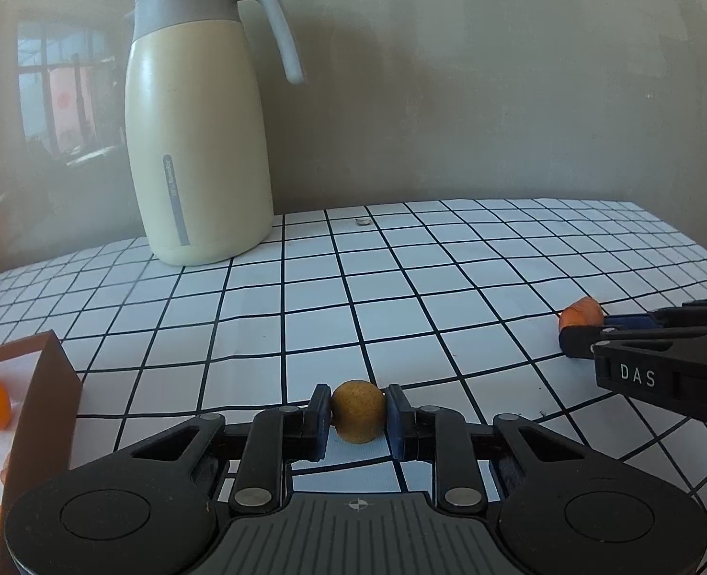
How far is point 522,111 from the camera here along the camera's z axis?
15.61 inches

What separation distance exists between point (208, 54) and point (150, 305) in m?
0.206

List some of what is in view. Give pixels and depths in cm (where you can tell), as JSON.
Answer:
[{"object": "brown box", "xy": [48, 408]}, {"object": "small round yellow-brown fruit", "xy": [359, 411], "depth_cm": 13.0}, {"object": "tall cream jug", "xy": [196, 134], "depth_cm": 24.6}]

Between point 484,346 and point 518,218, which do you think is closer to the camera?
point 484,346

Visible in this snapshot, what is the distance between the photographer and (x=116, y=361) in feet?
0.648

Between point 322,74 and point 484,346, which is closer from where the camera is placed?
point 484,346

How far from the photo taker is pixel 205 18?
20.9 cm

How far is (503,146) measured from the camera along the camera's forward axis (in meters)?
0.419

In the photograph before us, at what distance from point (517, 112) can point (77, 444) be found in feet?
1.801

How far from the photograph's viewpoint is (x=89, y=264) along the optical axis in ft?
1.063

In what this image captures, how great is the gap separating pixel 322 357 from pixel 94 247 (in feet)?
1.306

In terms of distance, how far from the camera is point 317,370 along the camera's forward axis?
19.3 cm

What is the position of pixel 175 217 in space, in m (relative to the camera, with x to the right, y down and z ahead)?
(-0.148, -0.060, 0.270)

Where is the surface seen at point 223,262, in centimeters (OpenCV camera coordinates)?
(-11.6, -2.4, 30.8)

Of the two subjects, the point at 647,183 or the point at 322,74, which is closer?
the point at 322,74

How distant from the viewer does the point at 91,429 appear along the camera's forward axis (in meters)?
0.150

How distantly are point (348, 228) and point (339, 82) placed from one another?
17.2cm

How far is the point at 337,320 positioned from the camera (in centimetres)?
23.1
